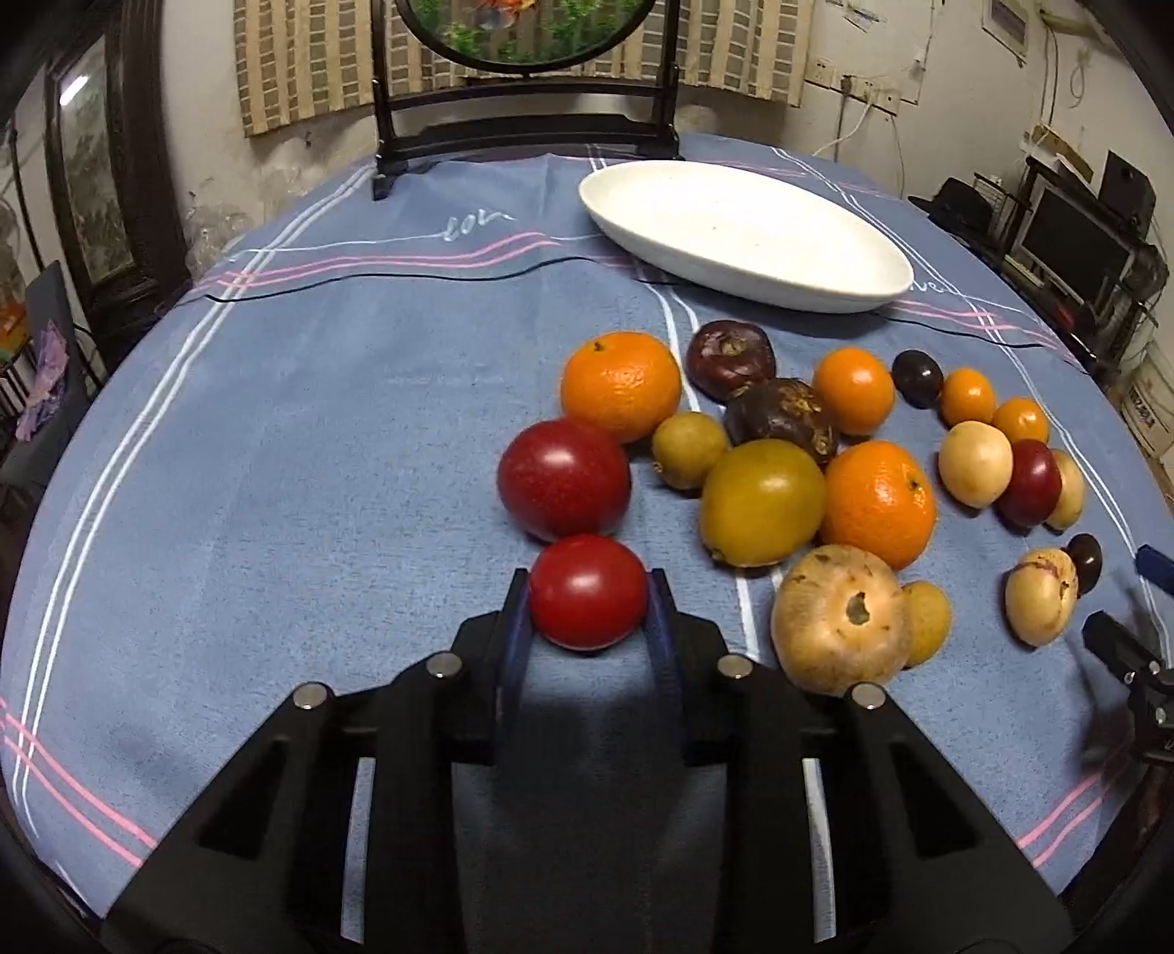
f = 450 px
How wide does the hand have to open to take the small red tomato near 587,591 in centimeters? 3.0 cm wide.
How far is the larger red fruit near 563,478 from the dish near 742,231 in centimeters? I'd say 29.9 cm.
Checking: how far is the larger red fruit near 563,478 from my camera right now in centimeters? 12.1 cm from the camera.
Now find how far the yellow-green fruit near 763,503 is from the small red tomato near 587,591. (in centimeters) My estimate is 5.5 cm.
Pick the nearer of the dish near 742,231 and the small red tomato near 587,591. The small red tomato, it seems.
